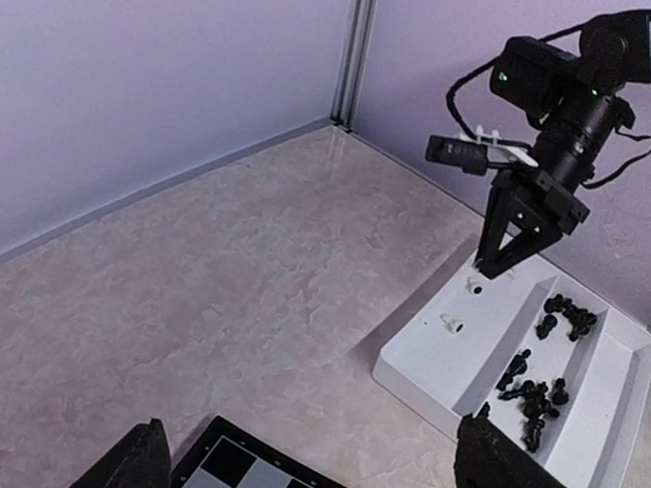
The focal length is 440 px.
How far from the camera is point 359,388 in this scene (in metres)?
0.390

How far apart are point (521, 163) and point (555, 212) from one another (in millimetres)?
51

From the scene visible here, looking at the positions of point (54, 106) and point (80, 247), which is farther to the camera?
point (80, 247)

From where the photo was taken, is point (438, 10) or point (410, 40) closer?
point (438, 10)

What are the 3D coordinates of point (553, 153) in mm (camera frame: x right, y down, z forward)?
(199, -77, 344)

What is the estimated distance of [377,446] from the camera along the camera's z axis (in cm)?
34.9

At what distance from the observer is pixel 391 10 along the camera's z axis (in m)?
0.645

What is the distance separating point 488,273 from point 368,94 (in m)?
0.474

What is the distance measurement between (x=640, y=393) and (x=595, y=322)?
11.4 cm

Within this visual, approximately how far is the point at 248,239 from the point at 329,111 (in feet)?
1.254

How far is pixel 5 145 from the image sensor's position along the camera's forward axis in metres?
0.379

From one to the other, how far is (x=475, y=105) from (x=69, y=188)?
57.9cm

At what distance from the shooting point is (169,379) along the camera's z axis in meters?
0.364

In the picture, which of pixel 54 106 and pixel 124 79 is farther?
pixel 124 79

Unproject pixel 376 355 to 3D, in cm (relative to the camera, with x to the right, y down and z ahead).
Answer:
(4.9, 10.8, 41.9)

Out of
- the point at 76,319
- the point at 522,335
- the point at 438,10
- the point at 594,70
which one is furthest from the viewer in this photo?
the point at 438,10

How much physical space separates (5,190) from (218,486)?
389mm

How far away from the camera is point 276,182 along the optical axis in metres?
0.601

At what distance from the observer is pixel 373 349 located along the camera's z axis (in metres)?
0.425

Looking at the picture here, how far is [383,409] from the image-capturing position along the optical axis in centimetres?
37.6

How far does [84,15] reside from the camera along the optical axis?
368 millimetres

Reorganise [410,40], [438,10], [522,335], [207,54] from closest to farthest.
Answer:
[522,335], [207,54], [438,10], [410,40]

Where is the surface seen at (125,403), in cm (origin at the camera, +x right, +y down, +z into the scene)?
(-17.0, 13.9, 33.8)
